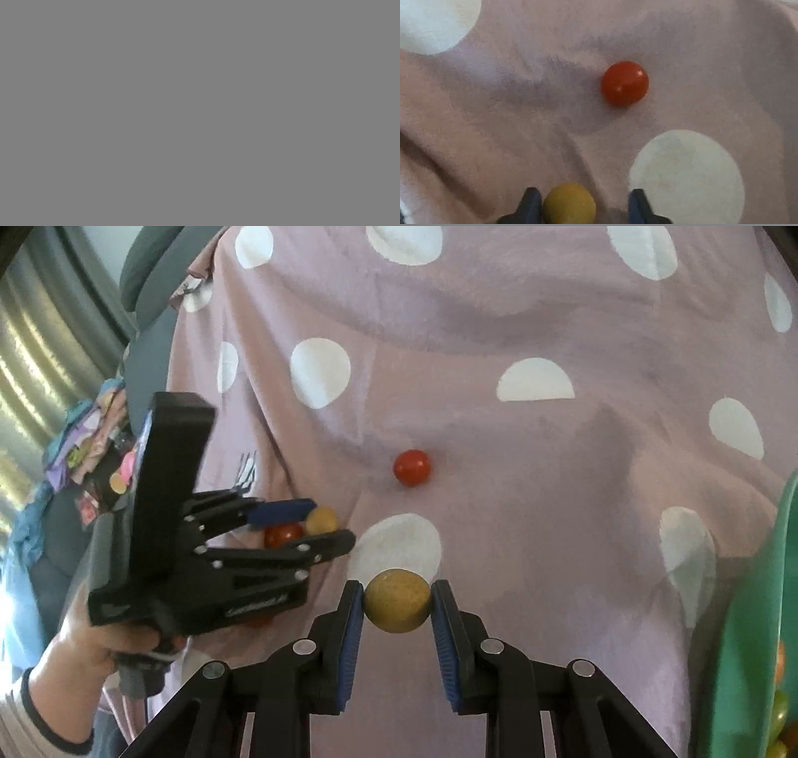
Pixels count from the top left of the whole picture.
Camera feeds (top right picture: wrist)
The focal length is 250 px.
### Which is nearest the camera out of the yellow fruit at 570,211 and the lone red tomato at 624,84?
The yellow fruit.

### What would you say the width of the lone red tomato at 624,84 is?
3.1 centimeters.

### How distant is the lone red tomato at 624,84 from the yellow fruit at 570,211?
7.8 centimeters.

